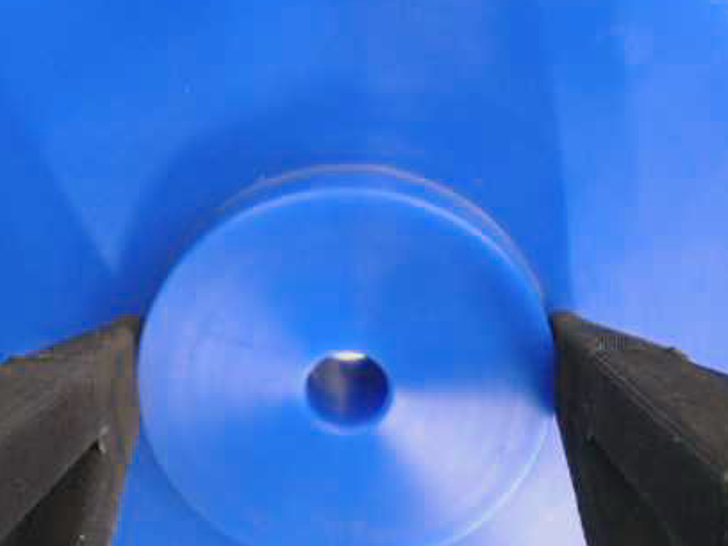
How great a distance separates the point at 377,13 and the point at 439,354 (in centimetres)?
4.8

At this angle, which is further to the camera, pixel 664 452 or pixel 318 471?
pixel 318 471

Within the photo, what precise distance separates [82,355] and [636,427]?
0.066m

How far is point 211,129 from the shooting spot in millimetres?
161

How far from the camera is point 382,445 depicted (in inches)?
6.27

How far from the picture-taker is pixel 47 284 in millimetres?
167

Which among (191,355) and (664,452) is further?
(191,355)

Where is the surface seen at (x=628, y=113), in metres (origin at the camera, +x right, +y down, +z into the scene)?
(0.038, -0.023, 0.161)

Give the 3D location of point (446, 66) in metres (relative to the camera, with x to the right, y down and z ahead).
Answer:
(0.012, -0.029, 0.159)

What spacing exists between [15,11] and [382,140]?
0.054 m

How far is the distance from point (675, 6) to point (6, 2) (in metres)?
0.092

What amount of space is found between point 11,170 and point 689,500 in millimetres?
105

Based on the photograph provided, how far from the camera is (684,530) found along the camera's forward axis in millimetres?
111

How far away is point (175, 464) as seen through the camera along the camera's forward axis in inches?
6.23

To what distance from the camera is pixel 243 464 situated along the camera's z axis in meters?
0.159

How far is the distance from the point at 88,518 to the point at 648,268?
0.086m

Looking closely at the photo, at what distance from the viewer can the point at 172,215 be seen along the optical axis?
0.541 ft

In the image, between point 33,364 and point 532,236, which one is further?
point 532,236

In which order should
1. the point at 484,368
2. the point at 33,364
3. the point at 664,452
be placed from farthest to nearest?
the point at 484,368 → the point at 33,364 → the point at 664,452

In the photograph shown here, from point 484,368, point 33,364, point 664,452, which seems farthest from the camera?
point 484,368

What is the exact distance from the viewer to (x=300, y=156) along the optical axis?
162 mm

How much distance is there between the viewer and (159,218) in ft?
0.541

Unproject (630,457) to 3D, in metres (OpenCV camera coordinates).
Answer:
(0.030, 0.020, 0.125)
